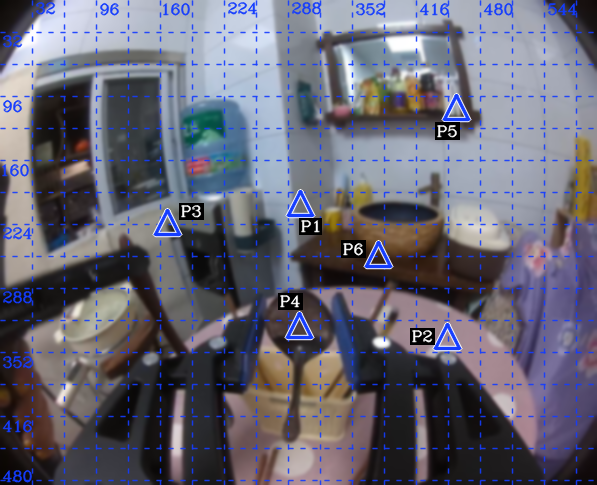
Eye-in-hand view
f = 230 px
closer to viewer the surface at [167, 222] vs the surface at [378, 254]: the surface at [378, 254]
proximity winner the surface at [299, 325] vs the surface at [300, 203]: the surface at [299, 325]
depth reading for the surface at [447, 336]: 41.0 centimeters
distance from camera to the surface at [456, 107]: 69.0 centimeters
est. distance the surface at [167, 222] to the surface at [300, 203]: 63.6 centimeters
